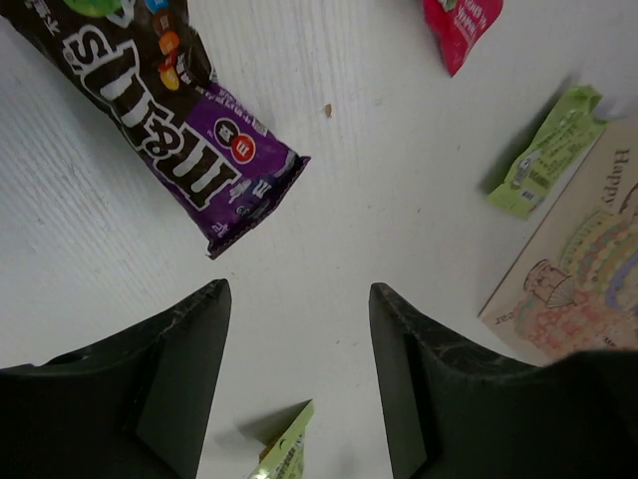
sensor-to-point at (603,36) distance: 25.2 centimetres
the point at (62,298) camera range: 18.6 centimetres
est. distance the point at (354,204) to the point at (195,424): 16.0 centimetres
